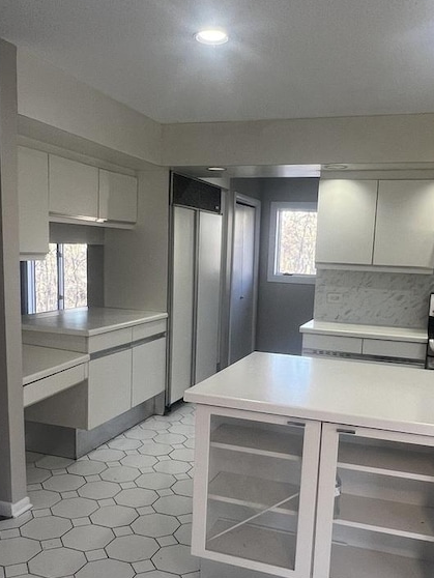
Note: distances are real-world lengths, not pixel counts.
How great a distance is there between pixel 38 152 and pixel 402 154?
7.43ft

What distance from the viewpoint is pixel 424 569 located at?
2.00 m

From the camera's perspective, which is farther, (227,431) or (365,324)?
(365,324)

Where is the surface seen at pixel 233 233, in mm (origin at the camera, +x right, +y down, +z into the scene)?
(165, -536, 5724)

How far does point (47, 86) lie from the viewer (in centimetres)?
304

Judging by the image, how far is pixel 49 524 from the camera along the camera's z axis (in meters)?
2.79

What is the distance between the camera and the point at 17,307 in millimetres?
2838

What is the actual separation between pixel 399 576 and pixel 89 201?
2.90m

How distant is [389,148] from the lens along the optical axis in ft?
12.6

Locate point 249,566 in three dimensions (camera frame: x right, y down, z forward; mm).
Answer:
(122, 1053, 2084)

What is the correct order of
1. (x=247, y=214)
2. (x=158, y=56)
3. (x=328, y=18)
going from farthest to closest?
(x=247, y=214), (x=158, y=56), (x=328, y=18)

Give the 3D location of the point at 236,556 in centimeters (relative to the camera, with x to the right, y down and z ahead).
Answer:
(8, 103, 211)

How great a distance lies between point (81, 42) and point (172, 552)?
236 centimetres

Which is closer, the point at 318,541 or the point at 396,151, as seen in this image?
the point at 318,541

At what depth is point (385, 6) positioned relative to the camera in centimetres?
222

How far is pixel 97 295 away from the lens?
183 inches

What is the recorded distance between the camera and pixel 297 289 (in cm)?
651

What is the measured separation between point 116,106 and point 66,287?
1.56 m

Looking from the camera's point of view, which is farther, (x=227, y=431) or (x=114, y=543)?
(x=114, y=543)

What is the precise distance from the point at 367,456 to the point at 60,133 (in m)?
2.37

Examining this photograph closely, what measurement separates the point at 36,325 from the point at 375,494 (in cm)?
233

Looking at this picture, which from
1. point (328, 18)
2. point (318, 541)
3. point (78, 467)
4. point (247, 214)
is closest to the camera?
point (318, 541)

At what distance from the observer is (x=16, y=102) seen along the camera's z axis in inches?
111
